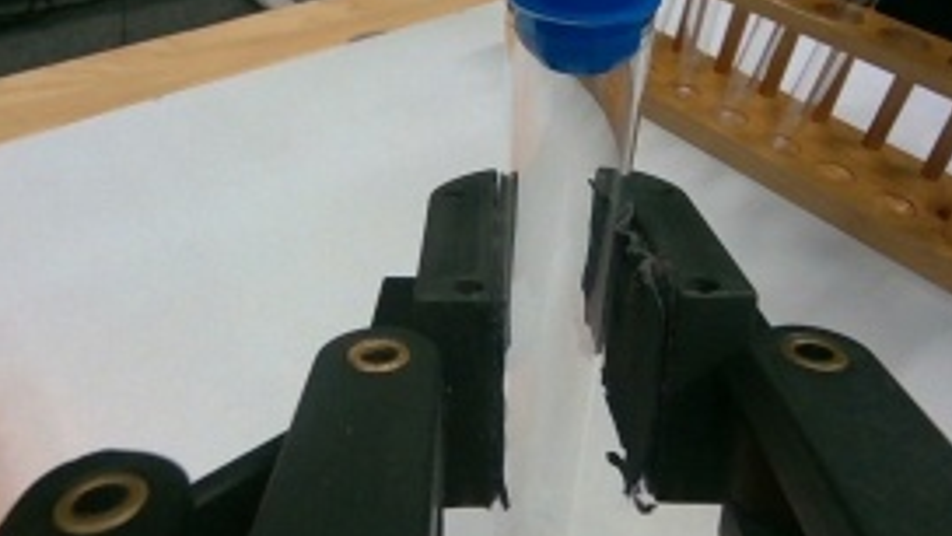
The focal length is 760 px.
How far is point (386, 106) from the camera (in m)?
0.40
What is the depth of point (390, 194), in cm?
34.2
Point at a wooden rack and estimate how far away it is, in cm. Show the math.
Location: (936, 218)
Opposite edges: (815, 212), (895, 18)
Size in the image = √((895 - 815)² + (212 - 18)²) = 210 px
Actual size ≈ 9.2 cm
Depth = focal length × actual size / size in the image = 760 × 9.2 / 210 = 33.3 cm
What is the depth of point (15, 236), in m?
0.30
